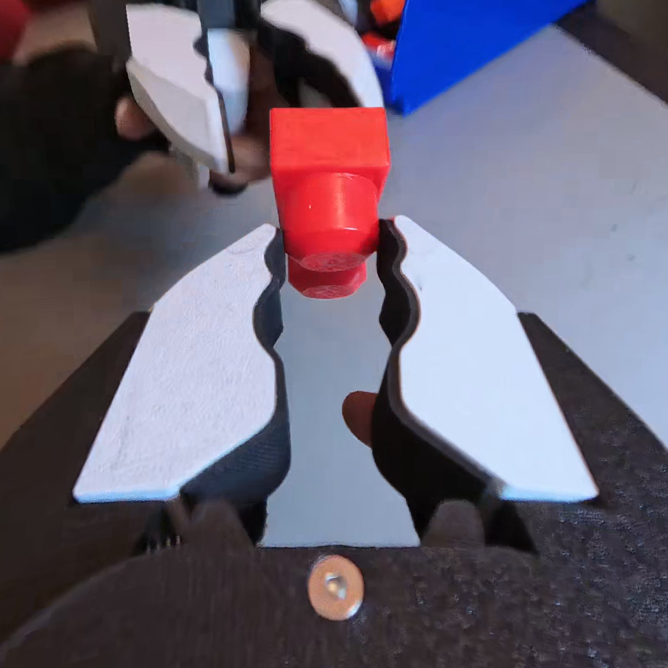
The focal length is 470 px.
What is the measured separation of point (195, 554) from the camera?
0.187ft

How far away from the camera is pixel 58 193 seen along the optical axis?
12.35 inches

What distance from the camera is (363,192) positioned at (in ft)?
0.388

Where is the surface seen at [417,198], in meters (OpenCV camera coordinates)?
(0.058, -0.096, 0.308)

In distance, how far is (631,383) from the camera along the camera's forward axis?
8.88 inches

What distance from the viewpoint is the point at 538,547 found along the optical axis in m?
0.061

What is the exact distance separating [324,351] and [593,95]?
0.292 meters

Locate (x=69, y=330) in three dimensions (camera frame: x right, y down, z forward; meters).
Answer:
(-0.163, -0.006, 0.294)

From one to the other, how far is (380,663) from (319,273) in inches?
4.10

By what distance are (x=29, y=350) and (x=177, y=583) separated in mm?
290

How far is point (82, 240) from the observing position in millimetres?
335

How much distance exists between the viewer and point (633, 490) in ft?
0.217

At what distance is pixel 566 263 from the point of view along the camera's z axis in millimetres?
264

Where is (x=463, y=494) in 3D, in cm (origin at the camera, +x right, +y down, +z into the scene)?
(1.8, 2.1, 6.9)

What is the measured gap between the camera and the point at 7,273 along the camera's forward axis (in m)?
0.328
